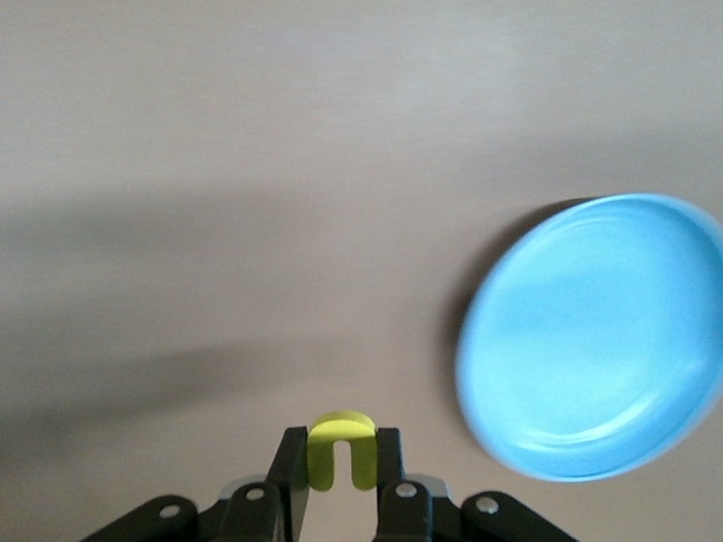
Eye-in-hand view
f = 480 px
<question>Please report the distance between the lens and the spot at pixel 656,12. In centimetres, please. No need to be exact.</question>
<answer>27cm.</answer>
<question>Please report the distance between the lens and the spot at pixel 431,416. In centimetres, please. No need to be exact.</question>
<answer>32cm.</answer>
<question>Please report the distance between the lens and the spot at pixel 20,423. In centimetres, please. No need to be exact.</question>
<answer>27cm.</answer>
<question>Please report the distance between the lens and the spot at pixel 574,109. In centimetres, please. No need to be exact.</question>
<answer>28cm.</answer>
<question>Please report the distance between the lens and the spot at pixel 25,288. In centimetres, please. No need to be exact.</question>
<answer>26cm.</answer>
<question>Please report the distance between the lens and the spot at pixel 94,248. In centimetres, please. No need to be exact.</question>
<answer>26cm.</answer>
